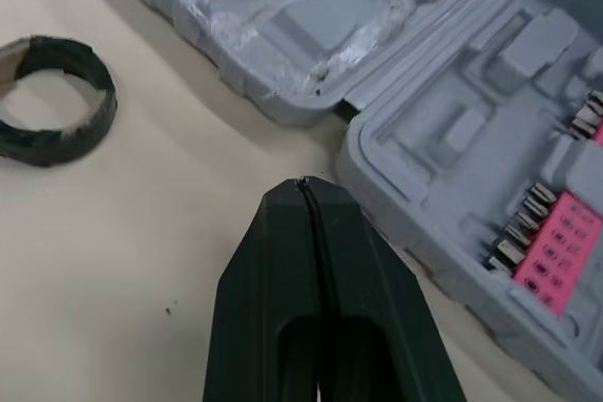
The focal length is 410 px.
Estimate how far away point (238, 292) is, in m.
0.064
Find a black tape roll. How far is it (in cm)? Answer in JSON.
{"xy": [43, 148], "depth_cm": 12.0}
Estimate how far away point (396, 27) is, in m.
0.176
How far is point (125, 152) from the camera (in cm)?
13.7
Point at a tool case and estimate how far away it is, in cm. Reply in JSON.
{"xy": [414, 17], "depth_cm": 18.0}
